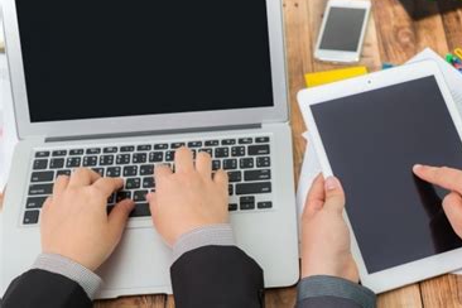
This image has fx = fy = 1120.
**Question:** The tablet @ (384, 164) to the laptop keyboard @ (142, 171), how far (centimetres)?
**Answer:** 28 centimeters

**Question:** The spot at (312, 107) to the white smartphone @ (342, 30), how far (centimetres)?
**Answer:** 17 centimeters

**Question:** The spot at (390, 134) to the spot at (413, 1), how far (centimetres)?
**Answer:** 23 centimeters

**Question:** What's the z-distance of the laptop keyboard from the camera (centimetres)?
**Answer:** 127 centimeters

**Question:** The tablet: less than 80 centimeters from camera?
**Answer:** Nope

